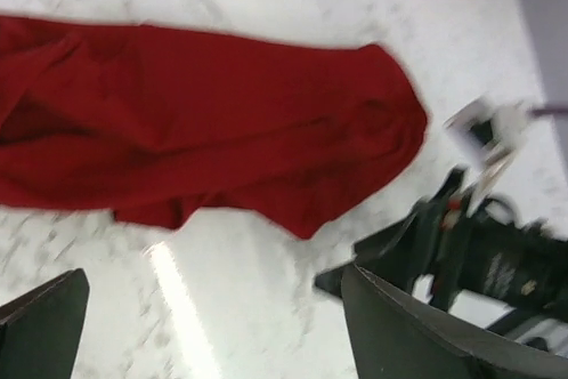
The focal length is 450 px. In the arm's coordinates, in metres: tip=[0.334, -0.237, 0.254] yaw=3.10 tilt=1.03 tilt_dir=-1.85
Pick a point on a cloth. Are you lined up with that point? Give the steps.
Cloth: at (154, 125)
Spot straight below the gripper: (109, 275)
Error right in the image: about 0.028 m
Error up in the image: about 0.119 m
Image right, in the arm's axes = (cos(yaw), sin(yaw)) = (cos(3.10), sin(3.10)) = (-0.999, 0.042)
Image up, in the arm's axes = (-sin(yaw), cos(yaw)) = (-0.042, -0.999)
Move = error right * image right + error up * image up = 0.028 * (-0.999, 0.042) + 0.119 * (-0.042, -0.999) = (-0.033, -0.118) m
Target = tip + move = (0.334, -0.237) + (-0.033, -0.118) = (0.301, -0.355) m
Length of the move = sqrt((-0.033)^2 + (-0.118)^2) = 0.123 m
Lined up (within 0.02 m)? 0.123 >= 0.02, so no
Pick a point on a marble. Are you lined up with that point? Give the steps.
Marble: at (214, 371)
Spot straight below the gripper: (109, 275)
Error right in the image: about 0.097 m
Error up in the image: about -0.087 m
Image right, in the arm's axes = (cos(yaw), sin(yaw)) = (cos(3.10), sin(3.10)) = (-0.999, 0.042)
Image up, in the arm's axes = (-sin(yaw), cos(yaw)) = (-0.042, -0.999)
Move = error right * image right + error up * image up = 0.097 * (-0.999, 0.042) + (-0.087) * (-0.042, -0.999) = (-0.093, 0.091) m
Target = tip + move = (0.334, -0.237) + (-0.093, 0.091) = (0.241, -0.146) m
Length of the move = sqrt((-0.093)^2 + 0.091^2) = 0.130 m
Lined up (within 0.02 m)? 0.130 >= 0.02, so no
